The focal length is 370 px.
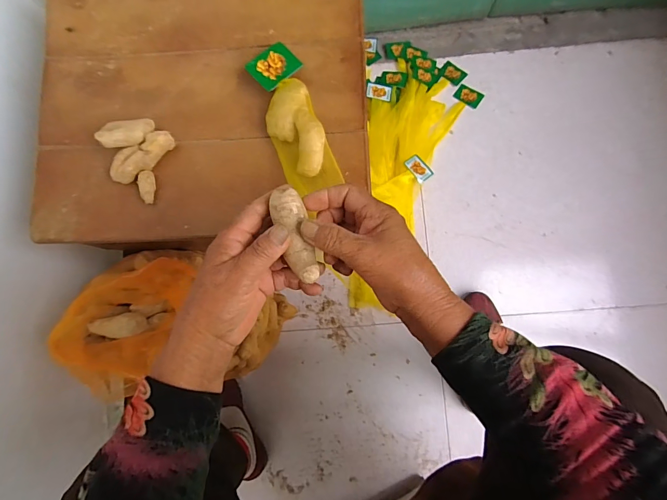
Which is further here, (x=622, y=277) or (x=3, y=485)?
(x=622, y=277)

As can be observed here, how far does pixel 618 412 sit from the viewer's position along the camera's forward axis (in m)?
0.255

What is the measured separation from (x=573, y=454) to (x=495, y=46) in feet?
2.909

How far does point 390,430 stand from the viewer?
756 millimetres

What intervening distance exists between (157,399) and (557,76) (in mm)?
1011

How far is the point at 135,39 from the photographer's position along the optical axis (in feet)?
1.523

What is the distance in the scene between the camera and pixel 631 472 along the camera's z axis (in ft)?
0.774

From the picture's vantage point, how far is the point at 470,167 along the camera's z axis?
822 millimetres

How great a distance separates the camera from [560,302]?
78.7cm

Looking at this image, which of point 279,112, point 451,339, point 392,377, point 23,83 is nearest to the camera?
point 451,339

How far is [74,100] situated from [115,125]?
90 millimetres

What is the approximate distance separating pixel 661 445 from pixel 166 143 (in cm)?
51.3

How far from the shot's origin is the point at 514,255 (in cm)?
80.1

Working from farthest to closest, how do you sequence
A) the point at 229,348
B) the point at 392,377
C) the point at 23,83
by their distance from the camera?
the point at 392,377
the point at 23,83
the point at 229,348

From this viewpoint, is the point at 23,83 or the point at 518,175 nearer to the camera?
the point at 23,83

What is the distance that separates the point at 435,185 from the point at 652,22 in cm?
61.7

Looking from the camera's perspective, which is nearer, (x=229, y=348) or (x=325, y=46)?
(x=229, y=348)

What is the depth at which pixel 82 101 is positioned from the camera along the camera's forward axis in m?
0.447

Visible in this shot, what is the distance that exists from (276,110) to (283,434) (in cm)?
65.6

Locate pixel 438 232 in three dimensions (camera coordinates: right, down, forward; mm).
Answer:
(235, -40, 826)

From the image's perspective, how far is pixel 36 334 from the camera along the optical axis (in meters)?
0.507

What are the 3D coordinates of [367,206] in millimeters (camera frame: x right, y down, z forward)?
(27, -35, 295)

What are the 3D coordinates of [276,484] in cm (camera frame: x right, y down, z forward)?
(-11.7, 48.2, 75.5)
